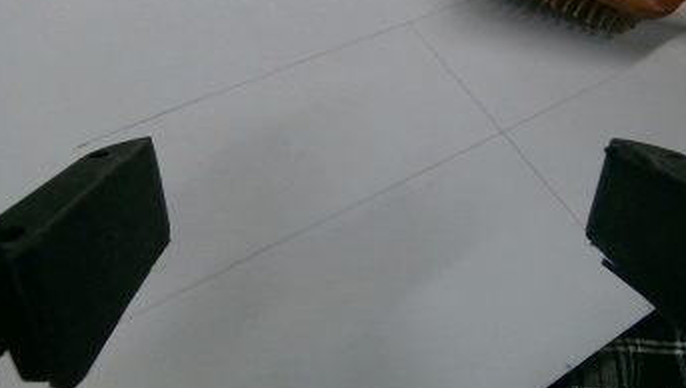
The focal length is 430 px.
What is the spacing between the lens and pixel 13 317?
5.6 cm

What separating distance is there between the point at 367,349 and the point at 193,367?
0.068m

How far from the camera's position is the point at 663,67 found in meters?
0.256

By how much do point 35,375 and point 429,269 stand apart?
6.11 inches

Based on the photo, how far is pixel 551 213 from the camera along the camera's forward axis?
20.8cm

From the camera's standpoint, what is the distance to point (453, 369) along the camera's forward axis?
0.172 meters

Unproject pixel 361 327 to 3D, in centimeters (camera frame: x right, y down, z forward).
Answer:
(0.7, 5.5, 17.8)

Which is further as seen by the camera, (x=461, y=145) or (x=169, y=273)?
(x=461, y=145)

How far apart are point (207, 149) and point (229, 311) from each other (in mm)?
82

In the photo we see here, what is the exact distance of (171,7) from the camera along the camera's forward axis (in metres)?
0.262

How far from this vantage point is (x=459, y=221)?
0.667 feet

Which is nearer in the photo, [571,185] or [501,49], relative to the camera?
[571,185]

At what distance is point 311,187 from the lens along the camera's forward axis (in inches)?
8.19

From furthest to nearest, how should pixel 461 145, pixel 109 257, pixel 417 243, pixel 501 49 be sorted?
pixel 501 49 → pixel 461 145 → pixel 417 243 → pixel 109 257

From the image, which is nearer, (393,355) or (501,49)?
(393,355)

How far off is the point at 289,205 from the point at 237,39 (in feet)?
0.372

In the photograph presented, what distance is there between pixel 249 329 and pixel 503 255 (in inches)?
4.57

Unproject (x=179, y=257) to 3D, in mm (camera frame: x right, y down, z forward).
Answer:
(-71, 27, 189)

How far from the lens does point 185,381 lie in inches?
6.51

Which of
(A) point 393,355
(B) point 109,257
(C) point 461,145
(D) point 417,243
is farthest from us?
(C) point 461,145

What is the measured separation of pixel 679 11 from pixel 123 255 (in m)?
0.356

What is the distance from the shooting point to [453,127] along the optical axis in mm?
229

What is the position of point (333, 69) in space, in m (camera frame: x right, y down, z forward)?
(-0.006, -0.071, 0.245)
